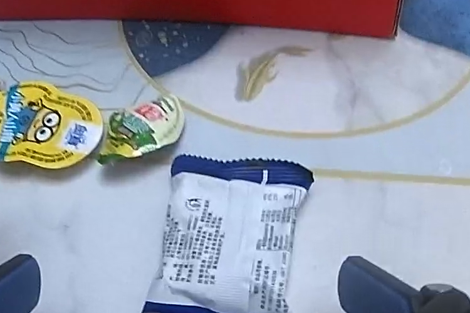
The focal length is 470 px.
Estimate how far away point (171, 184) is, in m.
0.21
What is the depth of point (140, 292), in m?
0.20
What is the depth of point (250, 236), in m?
0.19
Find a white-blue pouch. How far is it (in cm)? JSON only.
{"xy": [220, 282], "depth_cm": 17.6}
